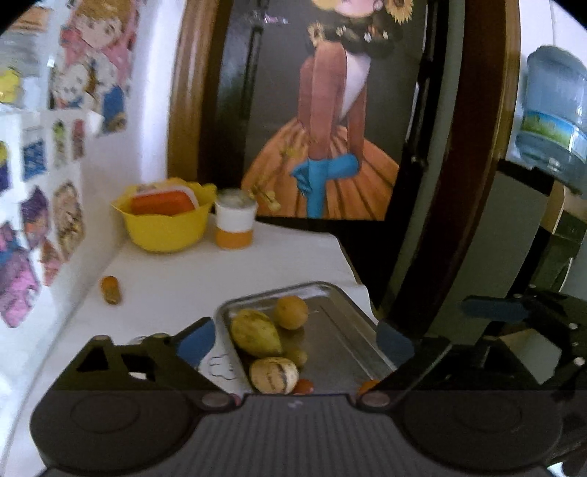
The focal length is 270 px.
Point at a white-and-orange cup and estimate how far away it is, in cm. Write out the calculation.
Position in the image: (235, 224)
Edge pixels: (235, 249), (236, 189)
Size in the image = √((236 - 235)² + (249 - 189)²) = 60 px
Real size ≈ 12.1 cm
Depth = focal length · real size / size in the image = 270 · 12.1 / 60 = 54.5 cm
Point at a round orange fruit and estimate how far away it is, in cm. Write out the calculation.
Position in the image: (292, 312)
Edge pixels: (274, 306), (307, 319)
Size in the image = √((307 - 274)² + (319 - 306)²) = 35 px
Real size ≈ 4.9 cm
Depth = focal length · real size / size in the image = 270 · 4.9 / 35 = 37.8 cm
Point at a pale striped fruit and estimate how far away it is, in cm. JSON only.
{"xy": [273, 374], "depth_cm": 26.0}
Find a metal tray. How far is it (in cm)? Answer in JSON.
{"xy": [341, 330], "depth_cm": 38.1}
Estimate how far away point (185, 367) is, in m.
0.08
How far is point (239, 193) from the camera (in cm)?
52.4
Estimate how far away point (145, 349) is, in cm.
8.4
